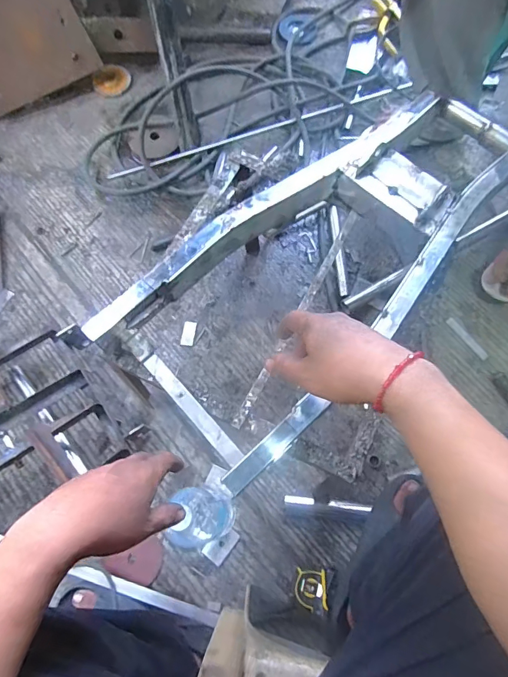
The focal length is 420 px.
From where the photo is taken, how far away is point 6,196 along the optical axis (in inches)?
40.16

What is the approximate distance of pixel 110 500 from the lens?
13.77 inches

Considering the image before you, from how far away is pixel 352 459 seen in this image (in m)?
0.50

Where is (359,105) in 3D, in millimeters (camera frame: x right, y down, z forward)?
(263, -571, 1047)

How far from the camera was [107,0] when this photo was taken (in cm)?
107.0

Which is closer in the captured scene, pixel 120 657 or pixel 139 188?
pixel 120 657

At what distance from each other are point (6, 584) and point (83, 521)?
5.8 centimetres

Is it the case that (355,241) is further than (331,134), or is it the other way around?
(331,134)

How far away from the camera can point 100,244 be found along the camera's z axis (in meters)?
0.97

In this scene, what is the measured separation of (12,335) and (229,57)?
33.86 inches

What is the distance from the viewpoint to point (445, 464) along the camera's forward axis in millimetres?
280

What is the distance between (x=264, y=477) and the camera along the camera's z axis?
0.78 metres

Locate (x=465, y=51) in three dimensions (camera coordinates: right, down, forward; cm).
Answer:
(38.2, -51.5, 75.5)

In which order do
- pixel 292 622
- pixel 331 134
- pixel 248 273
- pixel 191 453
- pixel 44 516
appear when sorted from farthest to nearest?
pixel 331 134, pixel 248 273, pixel 191 453, pixel 292 622, pixel 44 516

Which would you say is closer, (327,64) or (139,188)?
(139,188)

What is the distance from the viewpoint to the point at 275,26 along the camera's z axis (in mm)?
1143

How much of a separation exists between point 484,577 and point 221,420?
331mm

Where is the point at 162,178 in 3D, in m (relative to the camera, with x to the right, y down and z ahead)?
(-0.204, -0.359, 0.989)

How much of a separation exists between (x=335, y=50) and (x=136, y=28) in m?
0.50

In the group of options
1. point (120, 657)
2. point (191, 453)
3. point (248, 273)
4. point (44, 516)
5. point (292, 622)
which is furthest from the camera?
point (248, 273)

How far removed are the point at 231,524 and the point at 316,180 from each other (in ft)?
1.92

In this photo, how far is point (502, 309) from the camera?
862 millimetres

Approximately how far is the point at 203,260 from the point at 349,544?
1.774 ft
